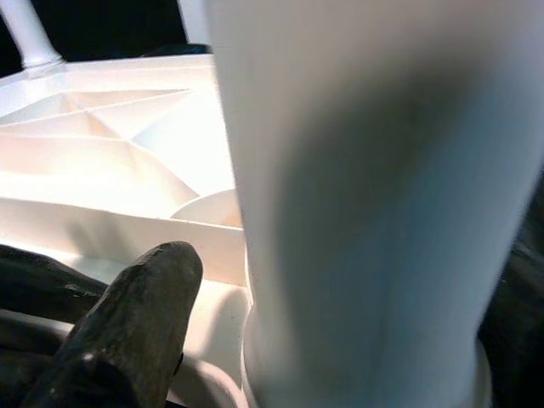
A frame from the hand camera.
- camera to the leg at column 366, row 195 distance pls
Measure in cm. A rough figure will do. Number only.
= 5
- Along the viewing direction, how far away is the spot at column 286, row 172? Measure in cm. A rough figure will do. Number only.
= 5
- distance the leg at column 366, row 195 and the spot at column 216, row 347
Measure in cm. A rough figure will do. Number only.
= 8
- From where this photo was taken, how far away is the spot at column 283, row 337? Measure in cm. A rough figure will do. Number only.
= 6
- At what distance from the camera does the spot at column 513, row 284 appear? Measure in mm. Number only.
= 62
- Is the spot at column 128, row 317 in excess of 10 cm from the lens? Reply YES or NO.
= NO
